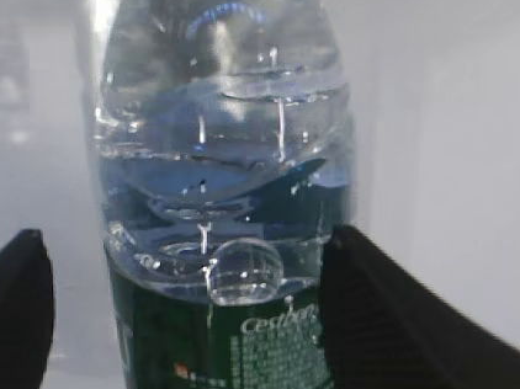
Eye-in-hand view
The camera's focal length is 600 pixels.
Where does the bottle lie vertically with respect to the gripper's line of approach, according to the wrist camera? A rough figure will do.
Down by 2 cm
